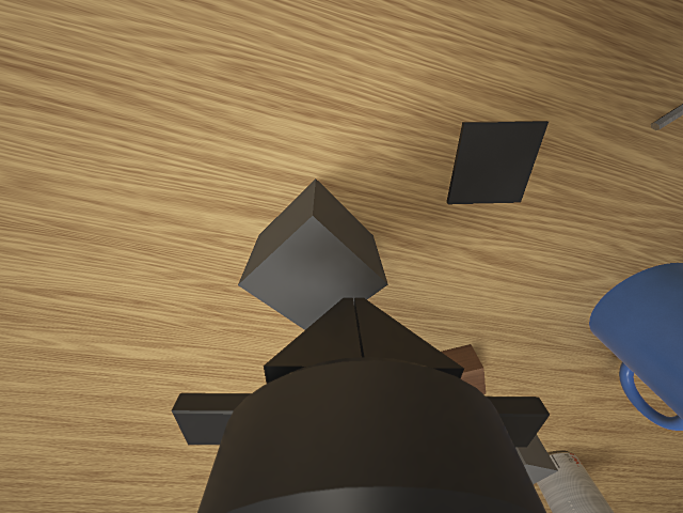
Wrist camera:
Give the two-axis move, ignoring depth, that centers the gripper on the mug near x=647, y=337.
8.8 in right and 3.0 in down should do it.
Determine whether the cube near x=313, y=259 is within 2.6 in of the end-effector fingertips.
Yes.
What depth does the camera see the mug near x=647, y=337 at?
That's 8.3 in.
